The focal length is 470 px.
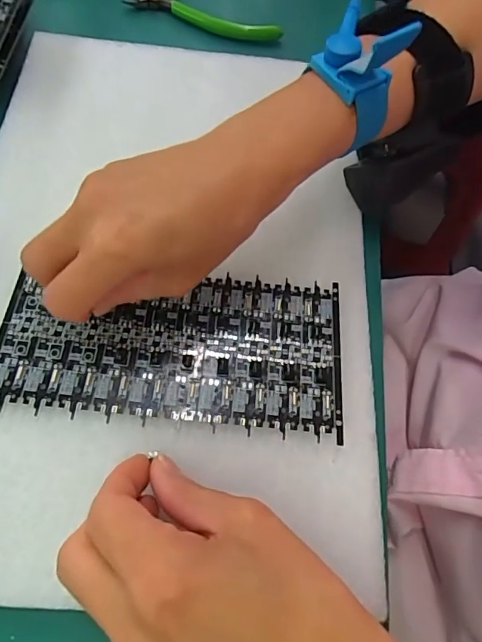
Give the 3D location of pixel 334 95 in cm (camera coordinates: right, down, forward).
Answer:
(4.2, -10.1, 19.8)

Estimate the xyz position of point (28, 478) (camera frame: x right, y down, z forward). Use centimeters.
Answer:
(-8.9, 6.5, 20.7)

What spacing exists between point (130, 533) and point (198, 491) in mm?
38

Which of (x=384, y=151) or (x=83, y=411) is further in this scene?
(x=384, y=151)

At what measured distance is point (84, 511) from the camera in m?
0.206

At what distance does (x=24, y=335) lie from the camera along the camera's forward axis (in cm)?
22.7

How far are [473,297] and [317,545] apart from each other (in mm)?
260

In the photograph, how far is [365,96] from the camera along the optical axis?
7.79 inches

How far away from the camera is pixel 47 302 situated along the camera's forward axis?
0.193 metres

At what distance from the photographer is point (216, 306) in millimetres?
242

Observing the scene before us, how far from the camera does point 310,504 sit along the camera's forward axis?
0.719ft

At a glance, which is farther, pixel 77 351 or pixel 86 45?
pixel 86 45

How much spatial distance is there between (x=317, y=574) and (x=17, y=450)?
132mm

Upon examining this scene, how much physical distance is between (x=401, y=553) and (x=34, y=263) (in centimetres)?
31.5

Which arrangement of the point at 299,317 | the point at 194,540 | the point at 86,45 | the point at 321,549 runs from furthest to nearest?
the point at 86,45 → the point at 299,317 → the point at 321,549 → the point at 194,540

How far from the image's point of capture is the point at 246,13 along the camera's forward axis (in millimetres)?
354

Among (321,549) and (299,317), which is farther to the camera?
(299,317)

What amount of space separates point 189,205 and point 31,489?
0.444ft

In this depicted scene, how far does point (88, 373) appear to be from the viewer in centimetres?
22.3

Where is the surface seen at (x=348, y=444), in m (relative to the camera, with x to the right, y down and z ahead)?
(0.050, 0.055, 0.224)

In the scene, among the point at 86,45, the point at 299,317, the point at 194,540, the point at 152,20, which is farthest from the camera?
the point at 152,20

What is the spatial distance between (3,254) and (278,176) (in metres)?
0.148

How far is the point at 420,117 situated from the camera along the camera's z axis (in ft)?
0.747
